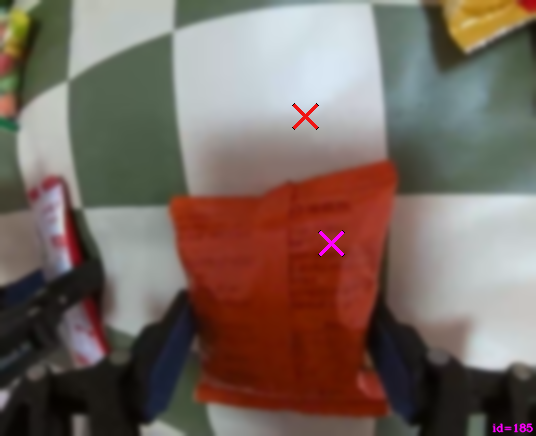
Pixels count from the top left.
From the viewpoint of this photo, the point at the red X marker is 10.1 cm away.
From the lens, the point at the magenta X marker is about 8.3 cm away.
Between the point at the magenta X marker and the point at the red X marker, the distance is 4.6 cm.
